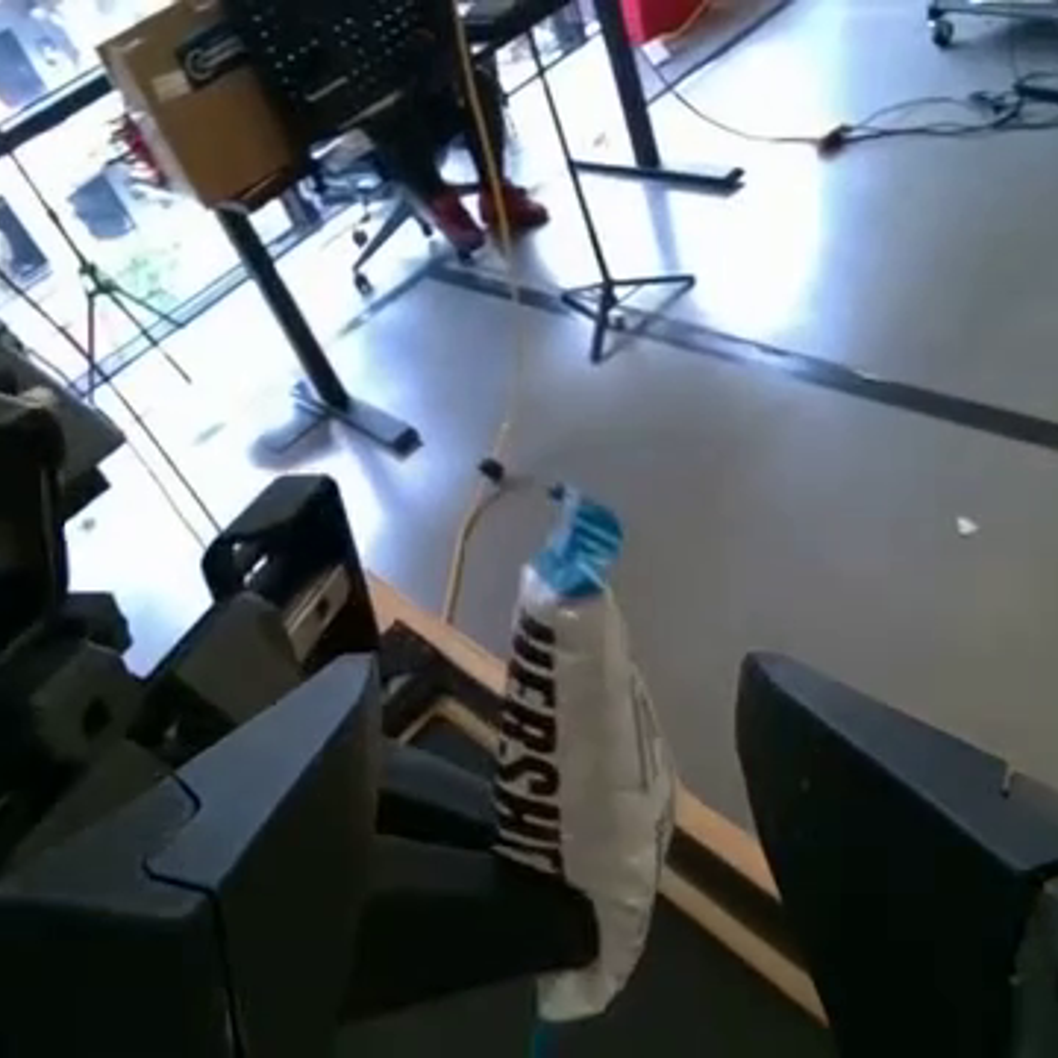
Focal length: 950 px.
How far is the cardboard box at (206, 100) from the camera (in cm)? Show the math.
True size ≈ 26.2 cm
Edge pixels: (144, 132), (254, 76)
Apparent size = √((254 - 144)² + (132 - 76)²) = 123 px
Distance = focal length × true size / apparent size = 950 × 26.2 / 123 = 202.4 cm
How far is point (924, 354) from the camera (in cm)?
215.4
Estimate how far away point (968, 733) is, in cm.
148.3
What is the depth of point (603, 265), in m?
2.77
